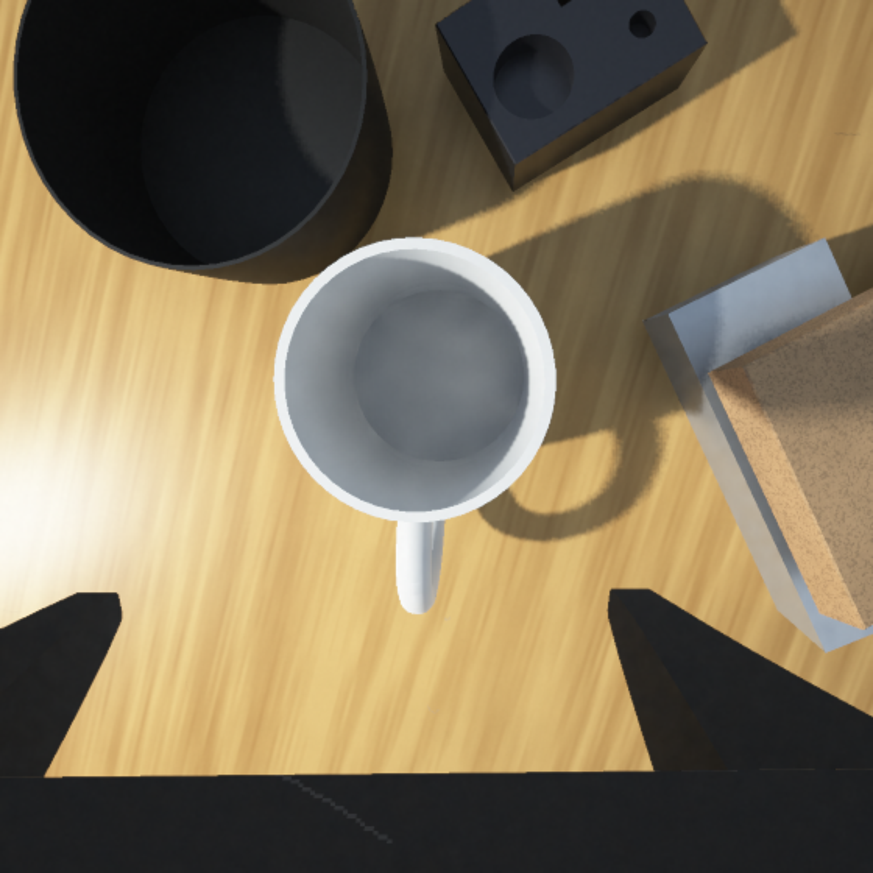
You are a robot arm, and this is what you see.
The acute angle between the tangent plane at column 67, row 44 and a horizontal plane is 88 deg.
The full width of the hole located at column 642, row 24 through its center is 0.8 cm.
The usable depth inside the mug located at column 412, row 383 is 7.3 cm.
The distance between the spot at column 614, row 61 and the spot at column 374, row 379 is 12.5 cm.
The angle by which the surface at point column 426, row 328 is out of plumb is 90 deg.
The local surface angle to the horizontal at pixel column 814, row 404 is 14 deg.
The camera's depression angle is 82 deg.
